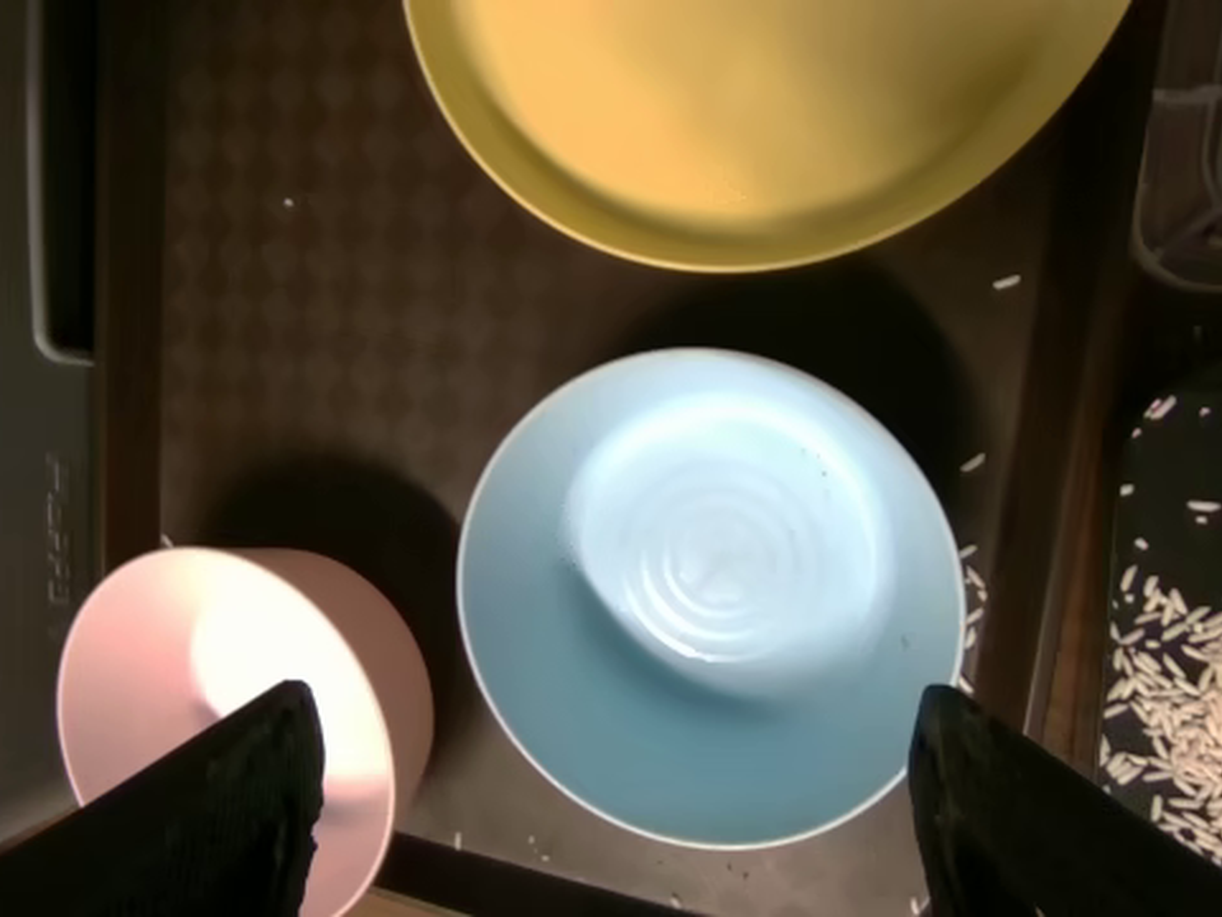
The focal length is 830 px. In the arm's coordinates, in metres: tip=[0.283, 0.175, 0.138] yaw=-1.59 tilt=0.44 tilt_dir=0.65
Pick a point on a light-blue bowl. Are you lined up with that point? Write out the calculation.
Light-blue bowl: pixel (711, 589)
Spot straight below the gripper: (753, 537)
Offset right in the image ≈ -0.012 m
Offset up in the image ≈ -0.016 m
Image right, in the arm's axes = (cos(yaw), sin(yaw)) = (cos(-1.59), sin(-1.59)) = (-0.019, -1.000)
Image up, in the arm's axes = (-sin(yaw), cos(yaw)) = (1.000, -0.019)
Move = offset right · image right + offset up · image up = -0.012 · (-0.019, -1.000) + (-0.016) · (1.000, -0.019) = (-0.016, 0.012) m
Target = tip + move = (0.283, 0.175) + (-0.016, 0.012) = (0.267, 0.187) m
Distance to move = √((-0.016)² + 0.012²) = 0.02000 m
Lined up (within 0.02 m)? 0.02000 ≥ 0.02, so no
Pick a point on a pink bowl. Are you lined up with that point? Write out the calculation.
Pink bowl: pixel (202, 625)
Spot straight below the gripper: (753, 537)
Offset right in the image ≈ -0.189 m
Offset up in the image ≈ -0.044 m
Image right, in the arm's axes = (cos(yaw), sin(yaw)) = (cos(-1.59), sin(-1.59)) = (-0.019, -1.000)
Image up, in the arm's axes = (-sin(yaw), cos(yaw)) = (1.000, -0.019)
Move = offset right · image right + offset up · image up = -0.189 · (-0.019, -1.000) + (-0.044) · (1.000, -0.019) = (-0.040, 0.190) m
Target = tip + move = (0.283, 0.175) + (-0.040, 0.190) = (0.243, 0.365) m
Distance to move = √((-0.040)² + 0.190²) = 0.194 m
Lined up (within 0.02 m)? 0.194 ≥ 0.02, so no
